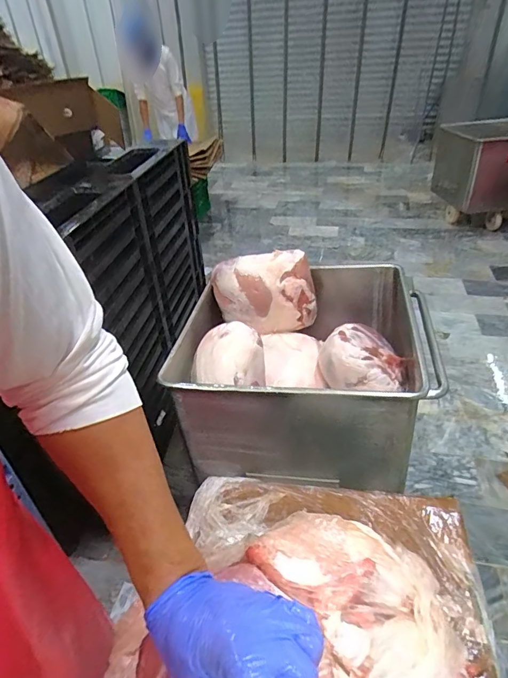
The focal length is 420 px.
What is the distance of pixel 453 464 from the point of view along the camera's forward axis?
1488mm

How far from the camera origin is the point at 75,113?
144.7cm

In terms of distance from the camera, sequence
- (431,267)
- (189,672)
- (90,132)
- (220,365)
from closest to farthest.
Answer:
(189,672)
(220,365)
(90,132)
(431,267)

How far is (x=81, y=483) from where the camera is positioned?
371mm

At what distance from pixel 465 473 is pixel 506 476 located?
133 millimetres

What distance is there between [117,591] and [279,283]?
105.9 cm

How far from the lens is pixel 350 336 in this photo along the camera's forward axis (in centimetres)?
119.6

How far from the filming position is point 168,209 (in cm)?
180.9

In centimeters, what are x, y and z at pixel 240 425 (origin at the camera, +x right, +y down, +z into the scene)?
(-3.4, 22.7, 108.9)

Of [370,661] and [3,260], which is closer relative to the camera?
[3,260]

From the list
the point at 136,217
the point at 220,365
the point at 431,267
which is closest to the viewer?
the point at 220,365

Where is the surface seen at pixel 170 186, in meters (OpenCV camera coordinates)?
(-0.351, -0.643, 1.747)

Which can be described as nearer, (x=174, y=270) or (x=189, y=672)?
(x=189, y=672)

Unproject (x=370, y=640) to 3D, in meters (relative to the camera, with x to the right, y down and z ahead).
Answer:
(0.100, 0.258, 0.354)

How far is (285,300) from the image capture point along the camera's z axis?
131.9 cm

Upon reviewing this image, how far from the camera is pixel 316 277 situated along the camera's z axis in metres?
1.556

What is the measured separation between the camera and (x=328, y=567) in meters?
0.413

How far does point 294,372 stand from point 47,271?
102.7 centimetres

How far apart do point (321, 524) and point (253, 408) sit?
59.8 cm

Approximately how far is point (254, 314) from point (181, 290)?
0.673 m

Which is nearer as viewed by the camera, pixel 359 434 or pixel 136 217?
pixel 359 434

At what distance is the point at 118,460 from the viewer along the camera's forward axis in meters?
0.366

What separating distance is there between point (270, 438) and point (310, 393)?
19.5cm
